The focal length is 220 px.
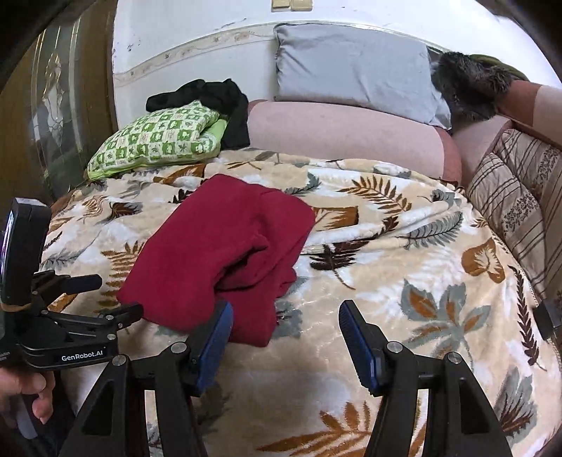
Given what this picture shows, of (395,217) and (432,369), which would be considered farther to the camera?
(395,217)

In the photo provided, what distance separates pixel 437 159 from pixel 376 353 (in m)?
0.681

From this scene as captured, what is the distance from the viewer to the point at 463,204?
0.420 metres

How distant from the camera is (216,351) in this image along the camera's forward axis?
0.085 metres

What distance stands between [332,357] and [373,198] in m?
0.362

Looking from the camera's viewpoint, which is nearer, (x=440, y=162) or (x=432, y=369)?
(x=432, y=369)

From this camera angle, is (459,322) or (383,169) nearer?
(459,322)

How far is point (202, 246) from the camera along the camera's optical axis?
0.748ft

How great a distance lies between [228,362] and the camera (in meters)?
0.180

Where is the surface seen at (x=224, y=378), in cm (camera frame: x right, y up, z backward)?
(-5.3, -11.7, -16.7)

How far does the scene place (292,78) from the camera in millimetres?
576

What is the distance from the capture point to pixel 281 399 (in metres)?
0.154

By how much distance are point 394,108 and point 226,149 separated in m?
0.575

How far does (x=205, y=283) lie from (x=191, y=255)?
4.0 cm

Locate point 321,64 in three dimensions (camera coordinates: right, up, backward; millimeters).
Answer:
(130, 621, -531)

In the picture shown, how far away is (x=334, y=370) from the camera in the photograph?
17.4cm

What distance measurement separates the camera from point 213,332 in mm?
88

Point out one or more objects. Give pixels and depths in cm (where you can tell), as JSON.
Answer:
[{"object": "pink bolster", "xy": [344, 137], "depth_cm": 54.9}, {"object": "striped cushion", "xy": [519, 204]}, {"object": "grey pillow", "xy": [355, 73], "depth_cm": 51.8}]
